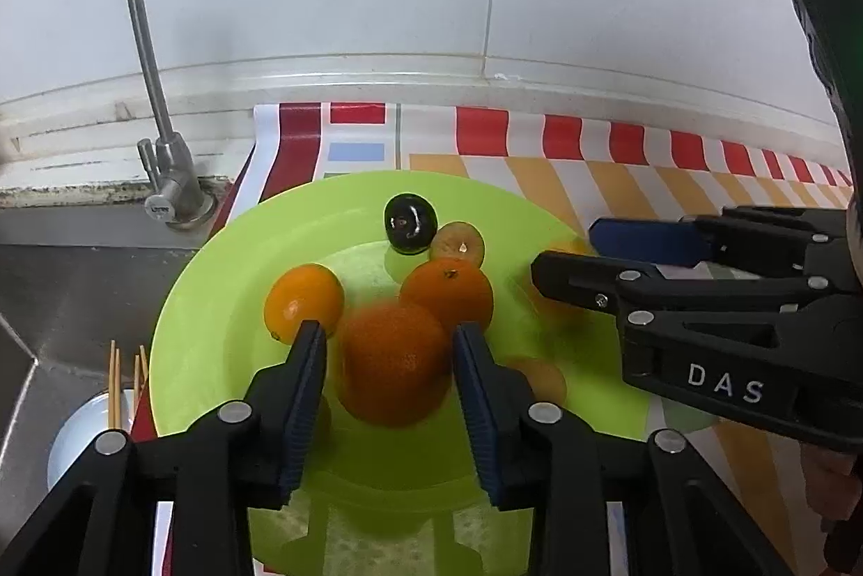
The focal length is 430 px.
- If the gripper traveled in a straight line from the camera to each object, which trip would be shorter, the dark round fruit @ 407,217 or the large orange @ 392,375?
= the large orange
- Scanning the photo bottom row first and moving up, which gets encountered earlier, the large orange @ 392,375 or the dark round fruit @ 407,217?
= the large orange
- Of the large orange @ 392,375 and the dark round fruit @ 407,217, is the dark round fruit @ 407,217 the one that isn't nearer the camera?
= yes
